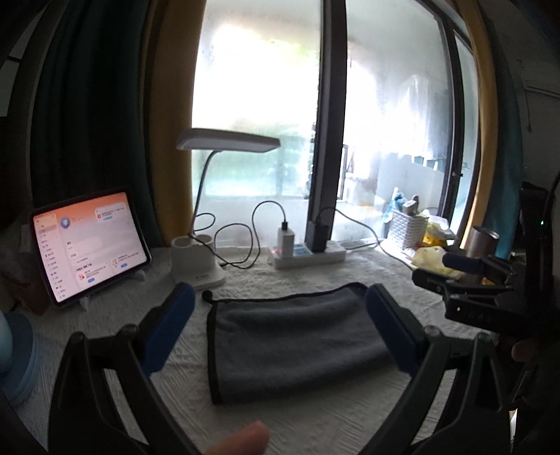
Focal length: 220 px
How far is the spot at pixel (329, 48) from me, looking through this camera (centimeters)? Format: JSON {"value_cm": 49.4}
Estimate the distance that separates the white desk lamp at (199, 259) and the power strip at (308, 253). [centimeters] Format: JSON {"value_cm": 24.9}
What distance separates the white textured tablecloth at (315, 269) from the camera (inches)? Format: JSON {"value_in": 18.9}
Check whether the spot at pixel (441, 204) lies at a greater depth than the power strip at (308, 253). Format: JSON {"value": true}
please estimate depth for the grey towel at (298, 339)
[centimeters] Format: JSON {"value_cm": 27.4}
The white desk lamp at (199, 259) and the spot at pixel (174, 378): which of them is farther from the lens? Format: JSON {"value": "white desk lamp at (199, 259)"}
